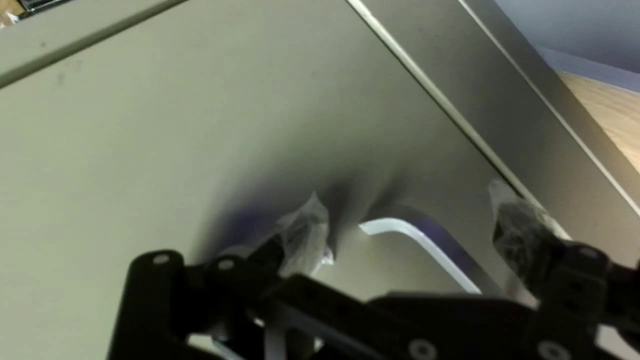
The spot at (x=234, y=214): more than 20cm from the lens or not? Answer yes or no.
no

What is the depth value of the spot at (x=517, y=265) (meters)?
I'd estimate 0.141m.

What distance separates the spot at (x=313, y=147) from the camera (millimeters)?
That's 177mm.

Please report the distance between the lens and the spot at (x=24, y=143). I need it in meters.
It's roughly 0.128m from the lens.

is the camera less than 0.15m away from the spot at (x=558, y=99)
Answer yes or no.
no

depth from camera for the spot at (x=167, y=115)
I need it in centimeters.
Close to 15.2cm.

